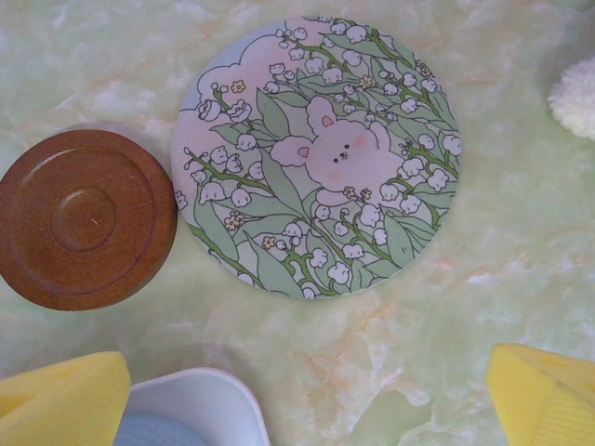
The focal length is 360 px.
does the gripper's pointing line pass within 0.04 metres of the round coaster at (317, 143)
Answer yes or no.
yes
Estimate how much forward motion is left before the fingertips draw even with the round coaster at (317, 143). Tell me briefly.
0.155 metres in the pointing direction.
